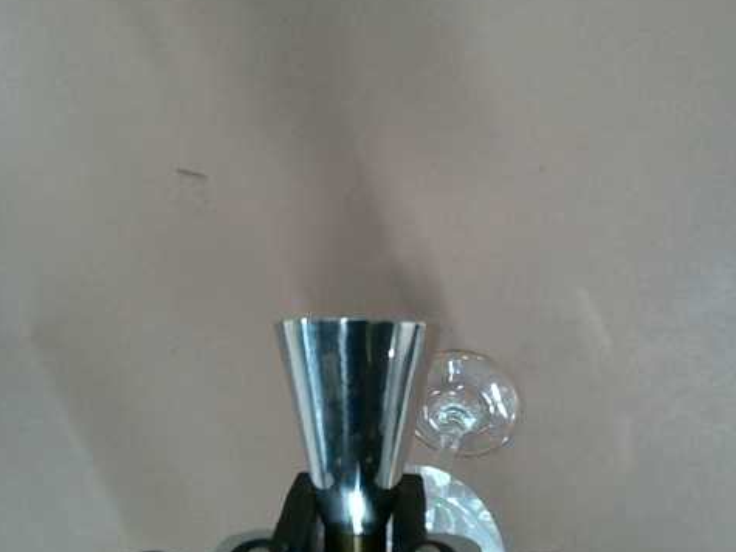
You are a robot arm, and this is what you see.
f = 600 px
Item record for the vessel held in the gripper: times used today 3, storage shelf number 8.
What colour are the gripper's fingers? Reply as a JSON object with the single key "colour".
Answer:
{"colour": "black"}
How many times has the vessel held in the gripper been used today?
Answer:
It has been used 3 times today.
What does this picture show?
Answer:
A black gripper holds a shiny metal jigger above a plain beige-grey surface, with a clear stemmed glass lying behind it.
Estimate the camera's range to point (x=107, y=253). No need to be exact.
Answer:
40 cm
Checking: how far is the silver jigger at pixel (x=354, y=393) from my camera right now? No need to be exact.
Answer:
13 cm
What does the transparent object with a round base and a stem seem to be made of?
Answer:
Clear glass or plastic
